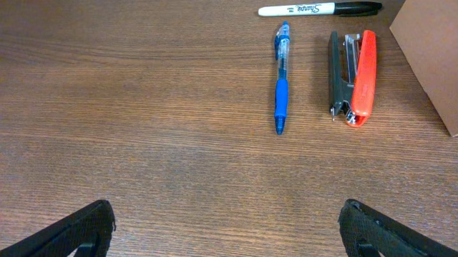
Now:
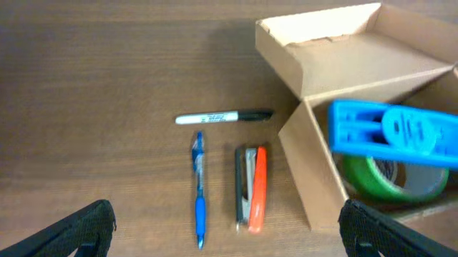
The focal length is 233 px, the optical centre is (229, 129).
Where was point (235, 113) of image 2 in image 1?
[331, 3]
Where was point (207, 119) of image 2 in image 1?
[295, 10]
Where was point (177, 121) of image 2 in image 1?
[260, 13]
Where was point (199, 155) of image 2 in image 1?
[283, 40]
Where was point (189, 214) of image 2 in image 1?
[266, 101]
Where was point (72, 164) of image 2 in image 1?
[144, 48]
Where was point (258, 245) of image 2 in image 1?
[362, 146]
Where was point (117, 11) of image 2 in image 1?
out of view
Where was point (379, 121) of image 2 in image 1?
out of view
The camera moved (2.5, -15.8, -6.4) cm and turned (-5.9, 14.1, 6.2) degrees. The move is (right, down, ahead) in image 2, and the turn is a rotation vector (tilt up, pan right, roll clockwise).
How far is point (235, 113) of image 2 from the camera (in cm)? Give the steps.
Same point in image 1: (331, 3)
Lens distortion: small
Corrected for the turn = (331, 3) rotated by (5.9, -14.1, -6.2) degrees = (257, -27)
Parallax in y = -27 - 113 = -140 px
Pixels from centre = -27 - 129 = -156 px
Depth = (focal length · move down - pixels from centre · move ahead) / parallax = (233 · (-15.8) - (-156) · (-6.4)) / (-140) = (-3681.4 - 998.4) / (-140) = -4679.8 / (-140) = 33.4 cm
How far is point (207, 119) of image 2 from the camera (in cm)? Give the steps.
Same point in image 1: (295, 10)
Lens distortion: small
Corrected for the turn = (295, 10) rotated by (5.9, -14.1, -6.2) degrees = (223, -21)
Parallax in y = -21 - 119 = -140 px
Pixels from centre = -21 - 129 = -150 px
Depth = (focal length · move down - pixels from centre · move ahead) / parallax = (233 · (-15.8) - (-150) · (-6.4)) / (-140) = (-3681.4 - 960) / (-140) = -4641.4 / (-140) = 33.2 cm
